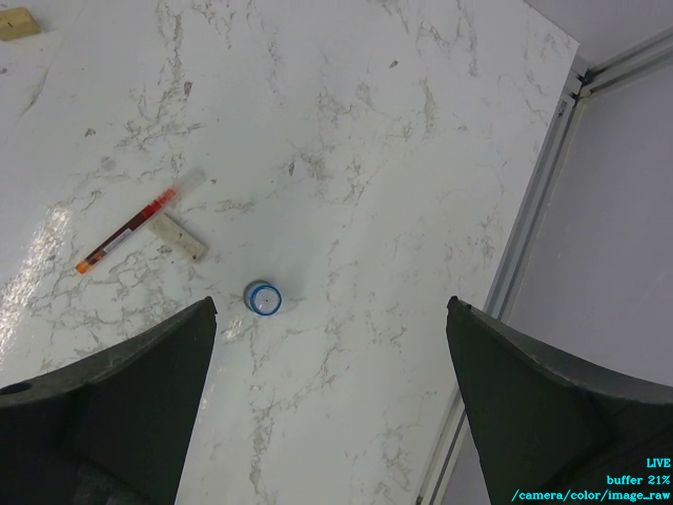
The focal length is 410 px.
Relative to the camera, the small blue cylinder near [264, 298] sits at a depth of 36.1 cm.
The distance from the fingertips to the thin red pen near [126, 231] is 30.5 cm.
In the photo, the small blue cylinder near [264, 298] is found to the left of the gripper.
